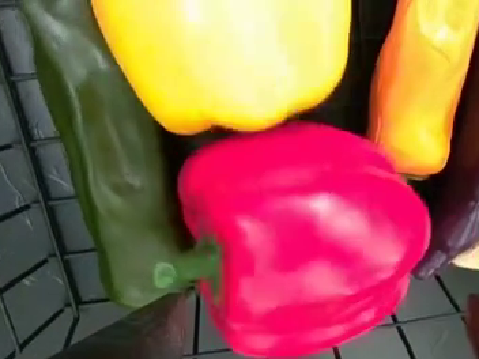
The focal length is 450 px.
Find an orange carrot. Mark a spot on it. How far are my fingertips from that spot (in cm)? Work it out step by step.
Where the fingertips would meet: pixel (338, 319), depth ≈ 10.9 cm
Orange carrot: pixel (427, 82), depth ≈ 15.8 cm
Forward = object depth - fingertip depth = 15.8 - 10.9 = 4.9 cm
Right of the fingertips ≈ 3.7 cm
Down from the fingertips ≈ -7.6 cm
Distance = √(forward² + right² + down²) = √(4.9² + 3.7² + (-7.6)²) = 9.8 cm
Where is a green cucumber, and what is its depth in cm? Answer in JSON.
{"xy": [114, 163], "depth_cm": 15.6}
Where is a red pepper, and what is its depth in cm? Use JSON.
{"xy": [298, 240], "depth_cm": 12.8}
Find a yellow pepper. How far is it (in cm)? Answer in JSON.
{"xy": [223, 55], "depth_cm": 12.2}
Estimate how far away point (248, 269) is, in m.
0.13
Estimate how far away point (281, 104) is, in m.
0.12
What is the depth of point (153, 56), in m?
0.12
